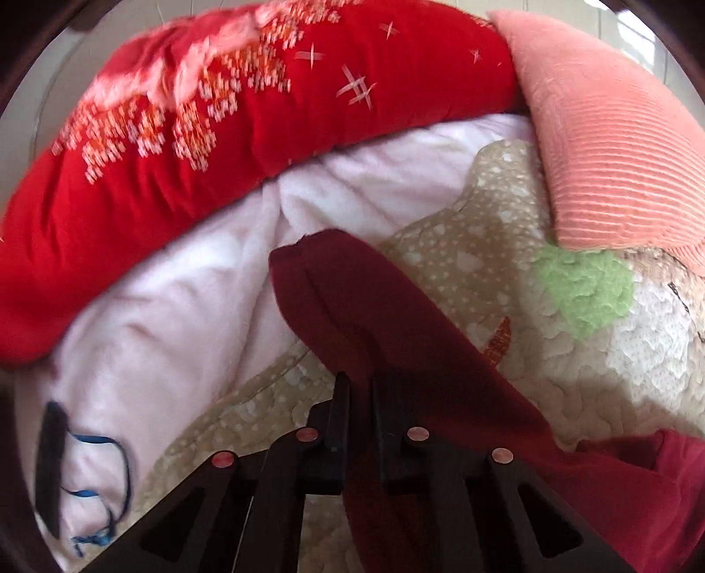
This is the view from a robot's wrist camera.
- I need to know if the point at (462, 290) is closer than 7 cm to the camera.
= No.
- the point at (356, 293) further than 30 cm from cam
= No.
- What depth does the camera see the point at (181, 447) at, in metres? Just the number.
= 0.123
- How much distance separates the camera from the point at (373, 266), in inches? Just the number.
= 5.7
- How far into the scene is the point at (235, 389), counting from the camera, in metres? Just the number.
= 0.143
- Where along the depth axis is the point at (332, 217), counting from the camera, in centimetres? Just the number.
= 19.9
